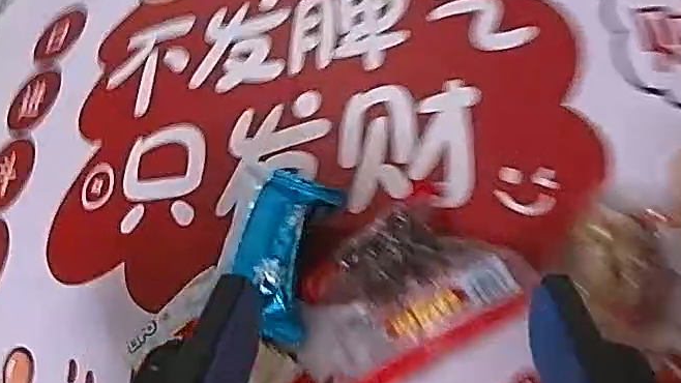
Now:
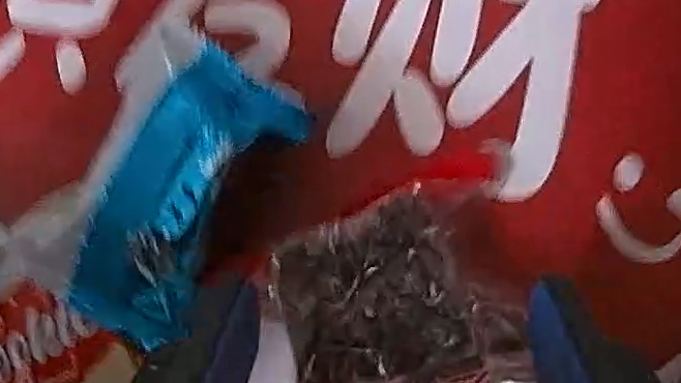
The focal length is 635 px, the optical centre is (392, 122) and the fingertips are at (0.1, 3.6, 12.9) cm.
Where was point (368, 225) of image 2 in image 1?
[380, 227]
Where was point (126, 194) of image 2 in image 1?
[246, 257]
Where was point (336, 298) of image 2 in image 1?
[374, 262]
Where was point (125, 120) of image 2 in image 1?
[235, 224]
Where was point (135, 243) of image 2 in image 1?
[258, 275]
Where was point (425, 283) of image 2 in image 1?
[415, 240]
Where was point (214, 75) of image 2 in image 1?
[284, 182]
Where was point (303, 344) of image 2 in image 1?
[362, 290]
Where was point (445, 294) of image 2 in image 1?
[426, 241]
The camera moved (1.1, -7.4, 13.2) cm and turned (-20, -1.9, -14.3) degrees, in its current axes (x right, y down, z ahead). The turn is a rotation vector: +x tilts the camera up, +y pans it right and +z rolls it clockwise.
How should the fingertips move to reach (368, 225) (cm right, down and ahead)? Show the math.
Match in image 1: (380, 227)
Lens distortion: small
Corrected for the turn = (380, 227) rotated by (20, 1.9, 14.3) degrees = (403, 2)
Shift in y = 2 - 225 = -223 px
Pixels from centre = 2 - 122 = -120 px
Depth = (focal length * move down - pixels from centre * move ahead) / shift = (635 * (-7.4) - (-120) * 13.2) / (-223) = (-4699 - (-1584)) / (-223) = -3115 / (-223) = 14.0 cm
Right of the camera = (x - centre x) * depth / focal length = (368 - 392) * 14.0 / 635 = -0.5 cm
Down from the camera = (y - centre y) * depth / focal length = (225 - 122) * 14.0 / 635 = 2.3 cm
Offset = (right, down, depth) - fingertips = (-0.5, 2.3, 14.0) - (0.1, 3.6, 12.9) = (-0.6, -1.3, 1.1) cm
Would the fingertips close on that exact spot? maybe
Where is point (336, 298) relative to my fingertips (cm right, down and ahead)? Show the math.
Match in image 1: (374, 262)
Lens distortion: small
Corrected for the turn = (374, 262) rotated by (20, 1.9, 14.3) degrees = (389, 34)
Shift in y = 34 - 298 = -264 px
Pixels from centre = 34 - 122 = -88 px
Depth = (focal length * move down - pixels from centre * move ahead) / shift = (635 * (-7.4) - (-88) * 13.2) / (-264) = (-4699 - (-1161.6)) / (-264) = -3537.4 / (-264) = 13.4 cm
Right of the camera = (x - centre x) * depth / focal length = (336 - 392) * 13.4 / 635 = -1.2 cm
Down from the camera = (y - centre y) * depth / focal length = (298 - 122) * 13.4 / 635 = 3.7 cm
Offset = (right, down, depth) - fingertips = (-1.2, 3.7, 13.4) - (0.1, 3.6, 12.9) = (-1.3, 0.1, 0.5) cm
Would the fingertips close on that exact spot? yes
